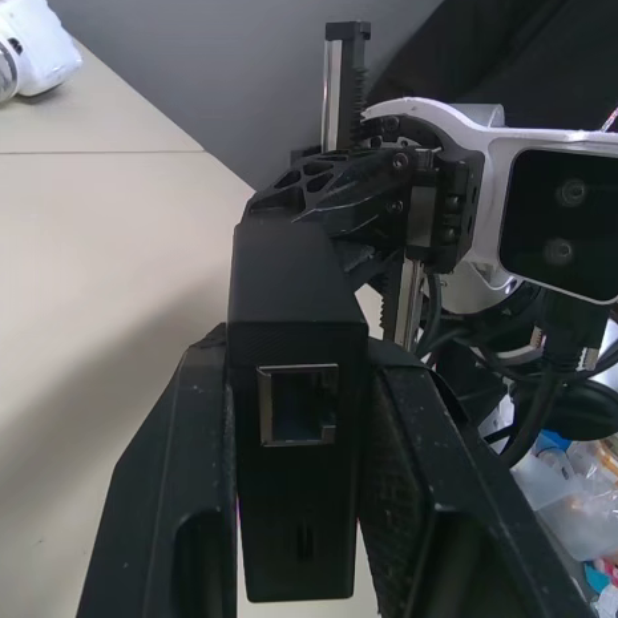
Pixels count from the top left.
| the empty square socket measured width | 11 mm |
